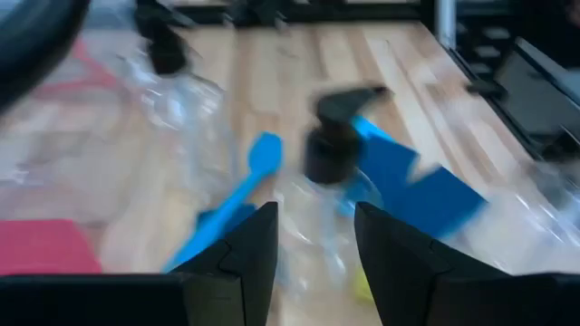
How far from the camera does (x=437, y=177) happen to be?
31.3 cm

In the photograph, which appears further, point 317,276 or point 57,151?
point 57,151

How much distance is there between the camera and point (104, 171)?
0.341m

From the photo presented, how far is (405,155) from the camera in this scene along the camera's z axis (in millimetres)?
322

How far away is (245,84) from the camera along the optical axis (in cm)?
45.8

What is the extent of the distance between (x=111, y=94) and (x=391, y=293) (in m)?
0.491

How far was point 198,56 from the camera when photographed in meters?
0.516

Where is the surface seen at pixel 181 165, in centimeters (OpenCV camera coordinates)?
(-13.1, 0.0, 34.8)

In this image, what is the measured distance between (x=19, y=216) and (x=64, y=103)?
19.9 centimetres

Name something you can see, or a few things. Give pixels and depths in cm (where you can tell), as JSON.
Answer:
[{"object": "blue brush", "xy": [237, 208], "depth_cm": 29.1}, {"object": "black-capped bottle", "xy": [319, 204]}]

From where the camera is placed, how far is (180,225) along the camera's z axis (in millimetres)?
294

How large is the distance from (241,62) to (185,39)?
0.146 meters

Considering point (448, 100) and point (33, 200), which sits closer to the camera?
point (33, 200)

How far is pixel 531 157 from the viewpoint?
0.354 meters

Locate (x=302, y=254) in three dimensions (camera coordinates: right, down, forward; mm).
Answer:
(9, 80, 262)

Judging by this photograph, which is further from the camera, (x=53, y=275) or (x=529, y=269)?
(x=529, y=269)

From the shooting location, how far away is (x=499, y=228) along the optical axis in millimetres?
288

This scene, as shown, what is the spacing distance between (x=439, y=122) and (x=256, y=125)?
0.247 meters
